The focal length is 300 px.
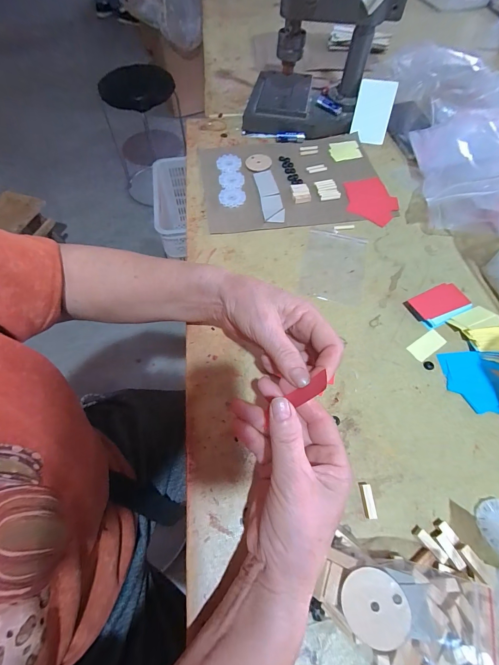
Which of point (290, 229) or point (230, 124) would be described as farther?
point (230, 124)

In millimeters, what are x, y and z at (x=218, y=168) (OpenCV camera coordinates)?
(-50, -265, 481)

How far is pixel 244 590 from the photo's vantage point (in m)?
0.193

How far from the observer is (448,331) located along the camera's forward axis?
349mm

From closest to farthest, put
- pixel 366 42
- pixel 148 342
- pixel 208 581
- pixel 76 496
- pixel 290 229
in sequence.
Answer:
pixel 208 581 → pixel 76 496 → pixel 290 229 → pixel 366 42 → pixel 148 342

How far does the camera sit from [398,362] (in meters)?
0.331

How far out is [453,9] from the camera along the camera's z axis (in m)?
0.869

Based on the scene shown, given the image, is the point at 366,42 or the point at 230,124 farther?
the point at 230,124

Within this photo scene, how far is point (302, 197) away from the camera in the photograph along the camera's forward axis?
45.3 centimetres

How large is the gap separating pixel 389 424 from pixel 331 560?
134 millimetres

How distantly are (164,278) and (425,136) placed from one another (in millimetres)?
513

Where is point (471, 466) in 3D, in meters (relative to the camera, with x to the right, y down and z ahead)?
(0.207, 0.126, 0.280)

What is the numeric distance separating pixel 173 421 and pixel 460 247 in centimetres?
49.2

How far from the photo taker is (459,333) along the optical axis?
0.347 m

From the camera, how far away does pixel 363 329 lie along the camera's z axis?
1.150ft

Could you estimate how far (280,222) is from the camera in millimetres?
427

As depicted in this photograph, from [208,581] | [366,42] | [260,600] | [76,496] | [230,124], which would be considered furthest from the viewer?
[230,124]

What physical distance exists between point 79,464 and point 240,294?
222 millimetres

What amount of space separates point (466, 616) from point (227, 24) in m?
1.176

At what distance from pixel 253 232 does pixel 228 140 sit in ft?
0.778

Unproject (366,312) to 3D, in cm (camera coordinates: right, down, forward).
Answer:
(14.1, -2.4, 36.1)

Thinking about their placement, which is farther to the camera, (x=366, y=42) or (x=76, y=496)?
(x=366, y=42)

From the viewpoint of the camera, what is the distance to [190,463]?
0.271m
